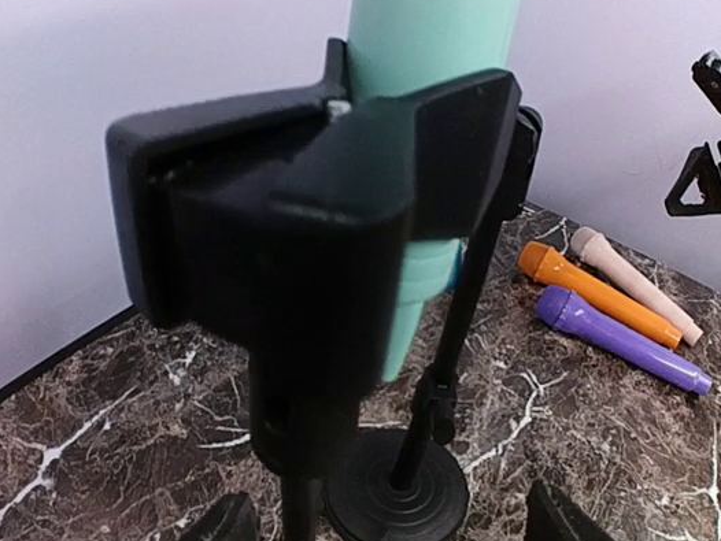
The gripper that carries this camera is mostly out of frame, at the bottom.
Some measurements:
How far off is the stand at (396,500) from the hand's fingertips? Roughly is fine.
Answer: 10 inches
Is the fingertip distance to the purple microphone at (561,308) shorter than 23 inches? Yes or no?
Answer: Yes
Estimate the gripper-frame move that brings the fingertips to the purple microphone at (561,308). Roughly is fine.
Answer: 8 inches to the right, then 6 inches down, then 14 inches forward
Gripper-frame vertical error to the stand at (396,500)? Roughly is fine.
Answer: 8 inches down
